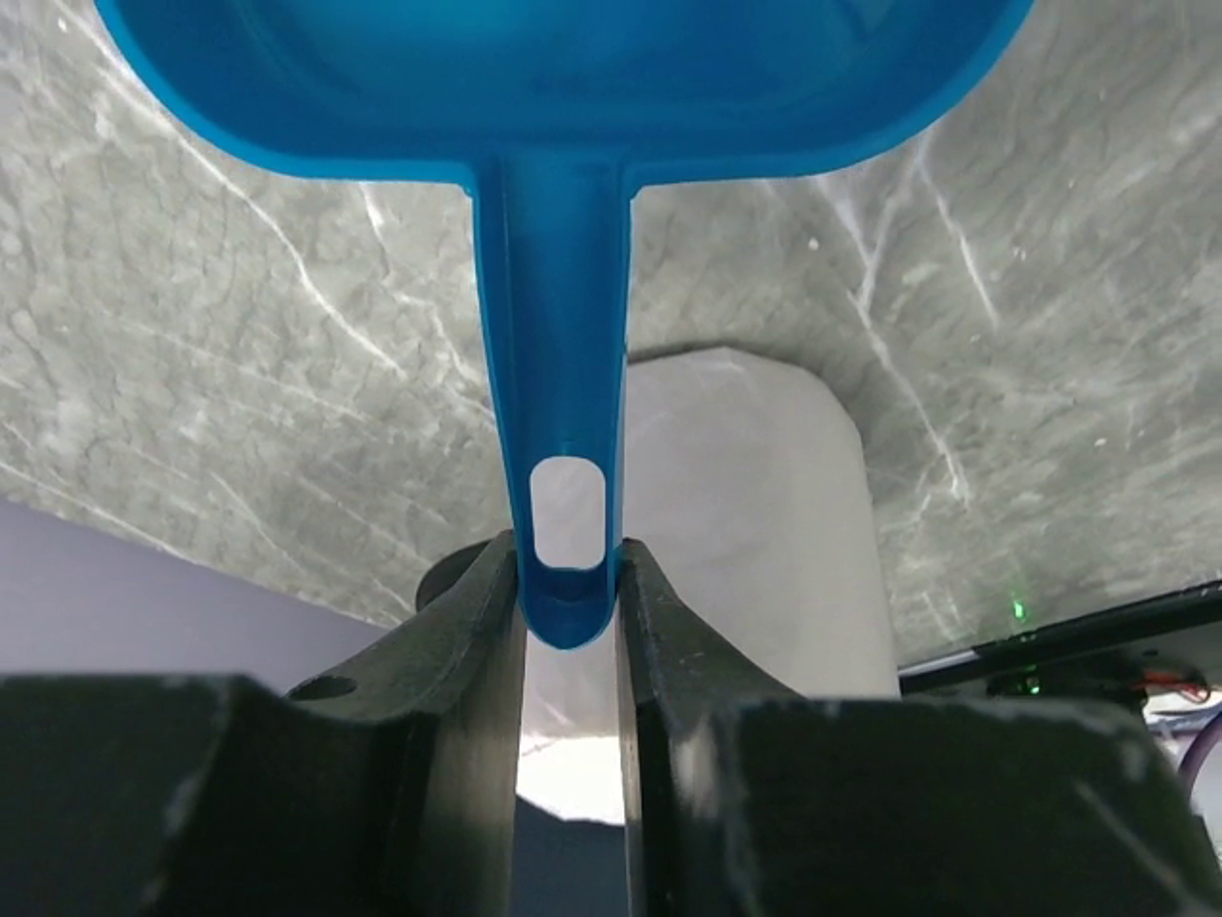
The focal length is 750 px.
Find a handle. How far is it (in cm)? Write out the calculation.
Position in the image: (554, 237)
Opposite edges: (495, 402), (621, 402)
Size in pixels = 621 - 495 = 126 px
Real size ≈ 1.8 cm
Distance = focal length · real size / size in pixels = 750 · 1.8 / 126 = 10.7 cm
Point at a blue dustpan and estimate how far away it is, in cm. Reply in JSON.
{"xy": [554, 106], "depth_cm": 10.6}
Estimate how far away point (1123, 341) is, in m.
0.20
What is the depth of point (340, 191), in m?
0.19
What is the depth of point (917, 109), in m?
0.10
